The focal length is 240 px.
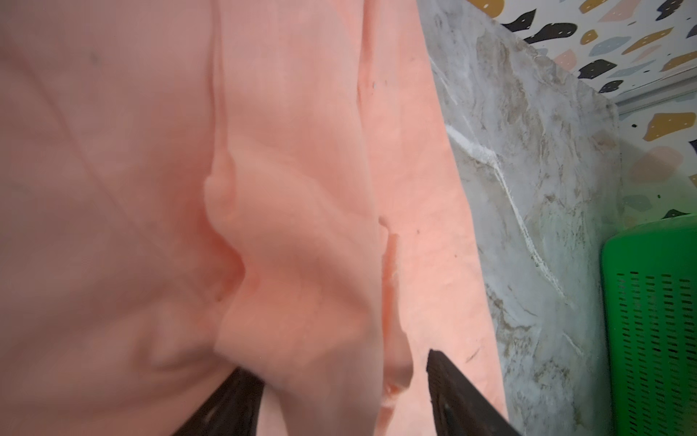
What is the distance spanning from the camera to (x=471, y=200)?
0.18 m

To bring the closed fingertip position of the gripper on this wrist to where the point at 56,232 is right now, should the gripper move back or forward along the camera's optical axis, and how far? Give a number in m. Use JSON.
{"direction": "back", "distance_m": 0.024}

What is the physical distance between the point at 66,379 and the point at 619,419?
51.8cm

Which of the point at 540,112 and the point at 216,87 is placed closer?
the point at 216,87

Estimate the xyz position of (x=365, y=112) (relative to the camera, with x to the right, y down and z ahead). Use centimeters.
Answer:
(1.1, -5.5, 12.6)

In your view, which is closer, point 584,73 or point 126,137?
point 126,137

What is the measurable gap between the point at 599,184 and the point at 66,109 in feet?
1.66

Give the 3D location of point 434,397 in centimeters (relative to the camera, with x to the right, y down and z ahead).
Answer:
(3.2, 5.5, 8.5)

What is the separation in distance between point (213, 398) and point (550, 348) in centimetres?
29.4

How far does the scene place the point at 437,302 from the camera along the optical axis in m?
0.15

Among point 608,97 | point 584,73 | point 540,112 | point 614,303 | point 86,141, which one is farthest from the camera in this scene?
point 608,97

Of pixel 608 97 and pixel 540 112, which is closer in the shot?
pixel 540 112

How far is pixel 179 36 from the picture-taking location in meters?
0.09

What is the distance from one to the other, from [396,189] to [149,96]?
111 mm

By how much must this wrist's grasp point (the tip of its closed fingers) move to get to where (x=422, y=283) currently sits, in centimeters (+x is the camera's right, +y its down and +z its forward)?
(4.7, -2.0, 4.9)

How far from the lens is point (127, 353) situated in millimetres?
77

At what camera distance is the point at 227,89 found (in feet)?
0.31

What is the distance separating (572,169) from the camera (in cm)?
28.5

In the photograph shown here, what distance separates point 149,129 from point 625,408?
52.0 centimetres

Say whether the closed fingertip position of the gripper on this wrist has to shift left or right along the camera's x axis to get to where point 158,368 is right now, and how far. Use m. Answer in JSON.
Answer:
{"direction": "left", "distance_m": 0.060}

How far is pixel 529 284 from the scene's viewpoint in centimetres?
21.8

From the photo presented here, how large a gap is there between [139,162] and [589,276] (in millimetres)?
431

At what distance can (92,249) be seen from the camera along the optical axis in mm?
74

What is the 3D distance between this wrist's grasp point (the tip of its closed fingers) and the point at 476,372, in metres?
0.12

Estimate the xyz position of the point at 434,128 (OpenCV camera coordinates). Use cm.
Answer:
(5.8, -6.0, 15.7)

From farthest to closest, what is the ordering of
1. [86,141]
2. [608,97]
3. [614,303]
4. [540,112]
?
[608,97] → [614,303] → [540,112] → [86,141]

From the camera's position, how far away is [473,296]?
0.17 m
